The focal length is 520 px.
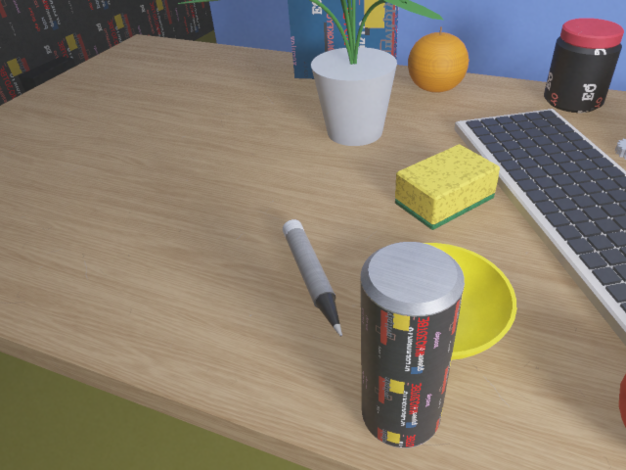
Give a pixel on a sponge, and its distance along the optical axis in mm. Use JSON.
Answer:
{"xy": [446, 186], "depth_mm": 479}

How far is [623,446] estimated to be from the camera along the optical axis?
0.318 meters

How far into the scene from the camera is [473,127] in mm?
606

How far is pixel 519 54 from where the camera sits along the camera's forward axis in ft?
3.165

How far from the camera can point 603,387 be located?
13.81 inches

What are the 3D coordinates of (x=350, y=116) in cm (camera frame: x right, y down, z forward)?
(4.3, -13.6, 58.9)

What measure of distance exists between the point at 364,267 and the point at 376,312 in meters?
0.026

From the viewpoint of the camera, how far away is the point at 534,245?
1.529ft

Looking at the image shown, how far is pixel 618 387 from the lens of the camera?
13.77 inches

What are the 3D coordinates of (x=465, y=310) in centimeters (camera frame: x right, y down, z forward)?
(12.2, 6.0, 40.7)

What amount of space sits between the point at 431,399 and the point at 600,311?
191 mm

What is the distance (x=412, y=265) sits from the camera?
26.4 centimetres

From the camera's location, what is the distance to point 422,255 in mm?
270

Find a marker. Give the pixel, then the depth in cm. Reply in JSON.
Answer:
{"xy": [312, 272], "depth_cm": 43.2}

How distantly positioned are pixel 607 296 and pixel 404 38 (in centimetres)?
78.3

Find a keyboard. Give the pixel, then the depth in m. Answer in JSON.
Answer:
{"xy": [614, 235], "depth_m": 0.444}
